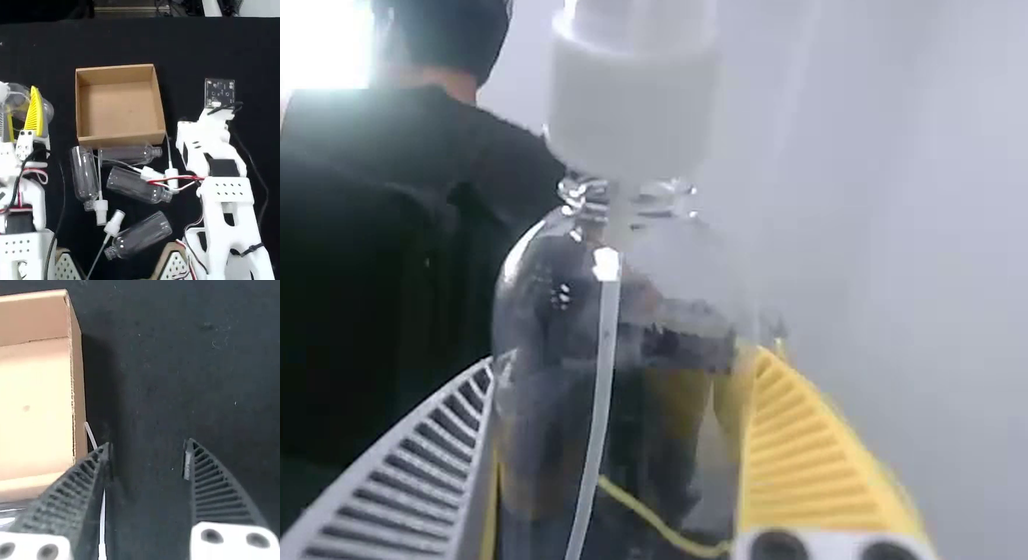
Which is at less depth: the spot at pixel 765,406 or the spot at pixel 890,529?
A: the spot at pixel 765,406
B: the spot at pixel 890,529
B
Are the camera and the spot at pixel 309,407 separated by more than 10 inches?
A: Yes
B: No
A
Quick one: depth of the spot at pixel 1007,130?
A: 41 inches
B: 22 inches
A
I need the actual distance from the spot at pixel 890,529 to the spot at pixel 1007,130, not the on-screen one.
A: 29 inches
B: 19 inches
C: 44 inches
C
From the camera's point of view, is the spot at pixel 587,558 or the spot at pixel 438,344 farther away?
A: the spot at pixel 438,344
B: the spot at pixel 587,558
A
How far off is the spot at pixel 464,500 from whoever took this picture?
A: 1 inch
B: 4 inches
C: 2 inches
B
